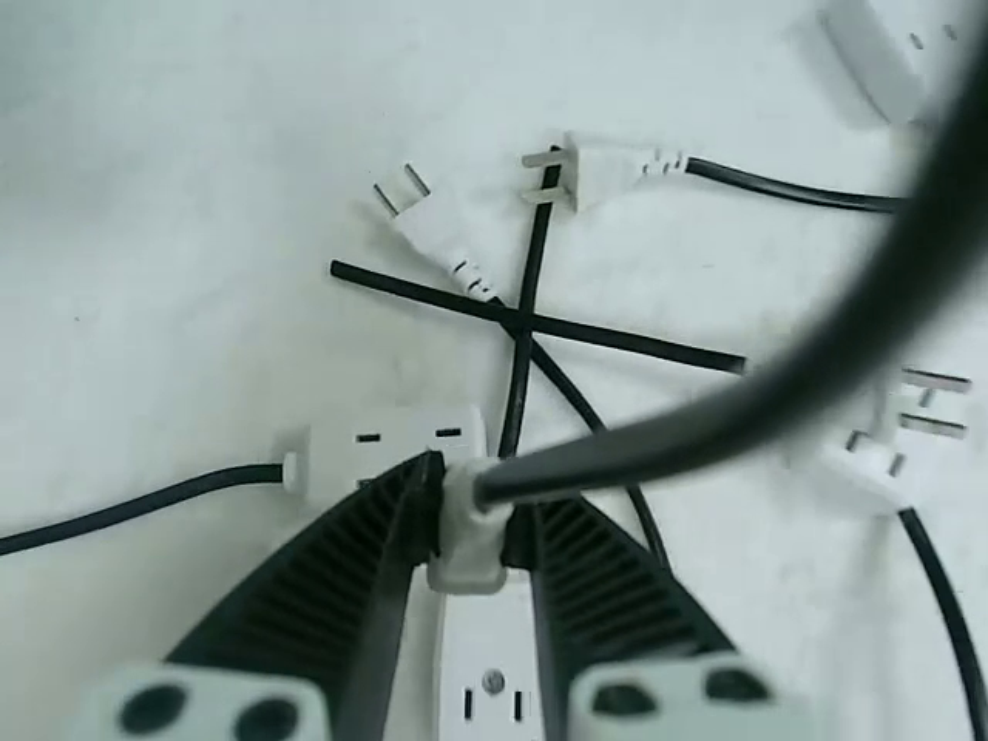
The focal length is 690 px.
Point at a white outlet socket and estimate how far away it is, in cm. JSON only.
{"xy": [491, 686], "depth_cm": 17.5}
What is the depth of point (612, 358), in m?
0.209
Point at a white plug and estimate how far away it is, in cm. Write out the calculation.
Pixel: (465, 541)
Opposite edges: (439, 523), (504, 529)
Size in pixels = sqrt((504 - 439)^2 + (529 - 523)^2) = 65 px
Real size ≈ 1.2 cm
Depth = focal length * real size / size in pixels = 690 * 1.2 / 65 = 12.7 cm
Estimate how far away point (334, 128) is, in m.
0.231
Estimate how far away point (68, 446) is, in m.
0.205
